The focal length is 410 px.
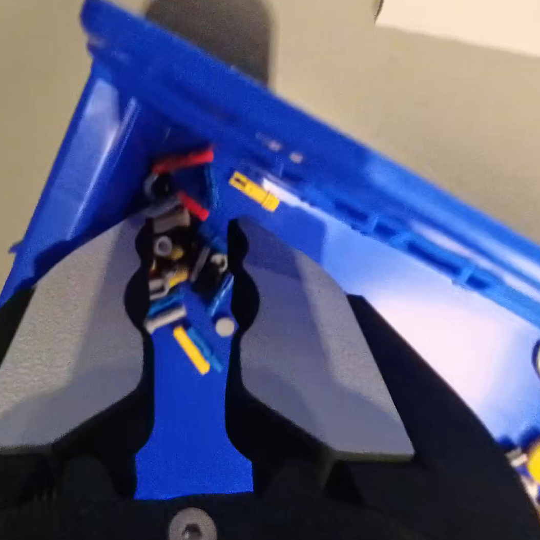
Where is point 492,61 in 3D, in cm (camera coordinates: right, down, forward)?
(7.6, -7.5, 16.0)

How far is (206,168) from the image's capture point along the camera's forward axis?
0.510 feet

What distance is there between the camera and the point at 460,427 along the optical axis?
7.6 cm

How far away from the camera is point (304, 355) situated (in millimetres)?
83

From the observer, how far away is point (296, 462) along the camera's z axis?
0.212 feet

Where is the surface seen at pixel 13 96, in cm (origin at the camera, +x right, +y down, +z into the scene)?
(-10.1, -6.9, 14.3)

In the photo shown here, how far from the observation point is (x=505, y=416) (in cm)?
20.3

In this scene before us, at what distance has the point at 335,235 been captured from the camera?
0.17 meters

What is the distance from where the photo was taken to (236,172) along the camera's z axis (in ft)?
0.51

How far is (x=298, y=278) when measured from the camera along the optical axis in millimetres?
103

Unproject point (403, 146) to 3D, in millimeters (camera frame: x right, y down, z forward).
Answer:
(48, -48, 167)

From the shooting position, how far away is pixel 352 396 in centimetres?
7.7
